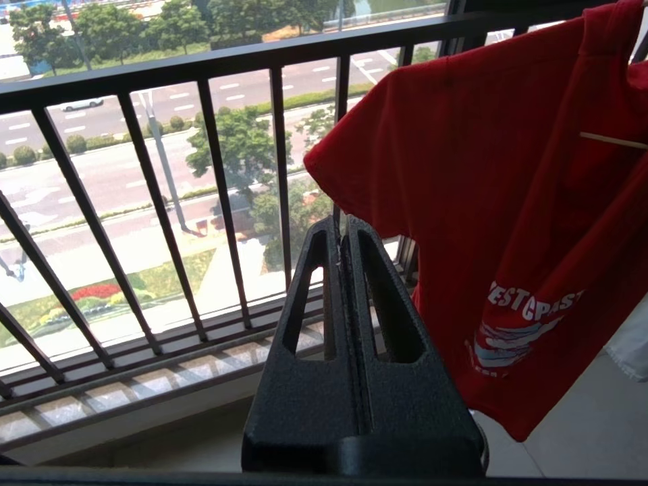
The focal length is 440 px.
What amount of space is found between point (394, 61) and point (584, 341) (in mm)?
579

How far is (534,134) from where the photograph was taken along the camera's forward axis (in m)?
0.382

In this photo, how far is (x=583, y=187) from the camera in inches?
15.56

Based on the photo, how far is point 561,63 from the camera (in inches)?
13.84

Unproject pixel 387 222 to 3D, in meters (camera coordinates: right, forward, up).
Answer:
(0.065, 0.456, 0.021)

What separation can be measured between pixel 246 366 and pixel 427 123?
94.1 cm

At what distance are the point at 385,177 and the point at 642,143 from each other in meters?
0.207

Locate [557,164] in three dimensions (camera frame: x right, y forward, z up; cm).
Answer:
(19.6, 38.2, 6.6)

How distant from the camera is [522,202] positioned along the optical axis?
416 millimetres

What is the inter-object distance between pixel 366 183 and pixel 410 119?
0.083 metres

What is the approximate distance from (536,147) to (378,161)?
13.6 centimetres

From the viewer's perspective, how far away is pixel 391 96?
1.268ft

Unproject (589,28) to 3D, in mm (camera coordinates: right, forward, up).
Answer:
(189, 324, 153)

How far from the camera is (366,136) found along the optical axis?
0.423 meters

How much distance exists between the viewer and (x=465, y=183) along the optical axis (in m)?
0.417

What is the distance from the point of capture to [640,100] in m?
0.349

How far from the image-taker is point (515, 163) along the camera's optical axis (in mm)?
399

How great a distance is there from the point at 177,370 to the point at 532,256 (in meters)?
0.990
